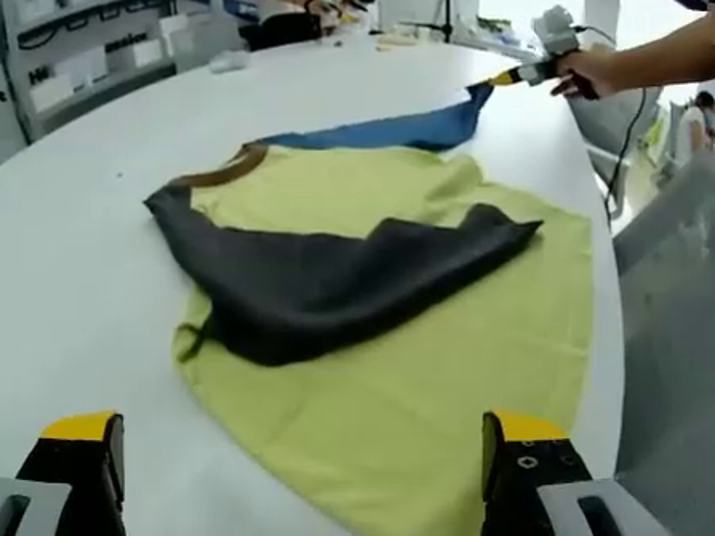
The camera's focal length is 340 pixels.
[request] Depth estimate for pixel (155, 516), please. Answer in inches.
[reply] Maybe 4.7 in.
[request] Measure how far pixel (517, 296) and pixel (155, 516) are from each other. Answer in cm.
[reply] 27.7 cm or so.
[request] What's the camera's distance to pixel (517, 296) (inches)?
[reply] 9.5 in from the camera.
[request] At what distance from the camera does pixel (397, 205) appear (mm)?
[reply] 318 mm, roughly.
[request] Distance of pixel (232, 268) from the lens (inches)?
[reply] That's 9.0 in.
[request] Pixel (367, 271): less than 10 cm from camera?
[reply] No.
